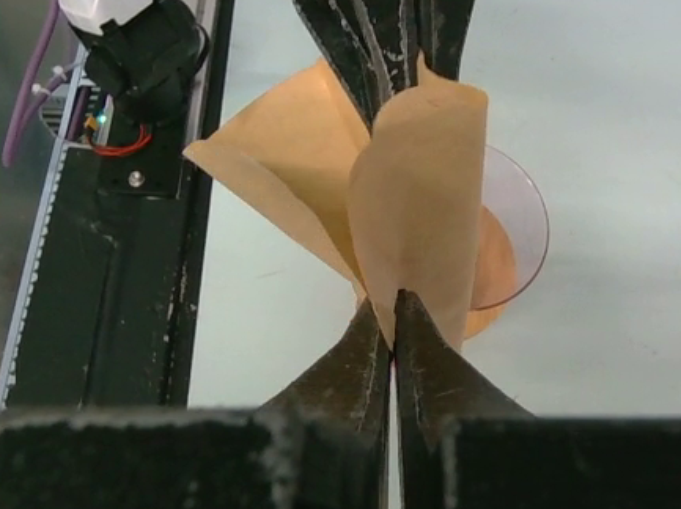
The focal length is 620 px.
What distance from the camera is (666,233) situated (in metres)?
0.611

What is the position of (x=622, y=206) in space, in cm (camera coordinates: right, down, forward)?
(29.6, -5.0, 62.0)

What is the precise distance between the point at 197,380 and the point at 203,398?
1.6 centimetres

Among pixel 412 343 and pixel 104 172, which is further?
pixel 104 172

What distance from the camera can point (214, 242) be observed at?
0.583 m

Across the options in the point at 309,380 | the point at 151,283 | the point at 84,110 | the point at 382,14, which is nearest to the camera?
the point at 309,380

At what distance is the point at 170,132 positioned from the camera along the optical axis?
0.611 metres

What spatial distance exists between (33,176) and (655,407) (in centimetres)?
61.5

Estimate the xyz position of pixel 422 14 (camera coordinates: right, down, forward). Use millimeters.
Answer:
(18, -54, 135)

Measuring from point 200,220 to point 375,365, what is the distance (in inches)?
20.28

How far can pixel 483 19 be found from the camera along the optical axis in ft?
2.296

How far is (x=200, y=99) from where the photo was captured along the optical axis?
63.3 cm

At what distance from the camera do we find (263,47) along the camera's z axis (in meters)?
0.666

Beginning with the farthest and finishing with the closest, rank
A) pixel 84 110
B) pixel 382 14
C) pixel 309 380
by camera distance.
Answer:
pixel 84 110 → pixel 382 14 → pixel 309 380

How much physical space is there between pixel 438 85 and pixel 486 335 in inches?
17.99

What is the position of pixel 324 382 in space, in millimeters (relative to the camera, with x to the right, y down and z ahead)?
(-2, 19, 92)

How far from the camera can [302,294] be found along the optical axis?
0.568 m

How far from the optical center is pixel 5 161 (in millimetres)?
585

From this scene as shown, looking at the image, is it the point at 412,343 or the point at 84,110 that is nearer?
the point at 412,343

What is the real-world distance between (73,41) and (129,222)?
22.2 cm

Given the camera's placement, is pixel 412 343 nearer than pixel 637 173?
Yes

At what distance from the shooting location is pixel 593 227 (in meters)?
0.609

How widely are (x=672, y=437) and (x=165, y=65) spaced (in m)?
0.544
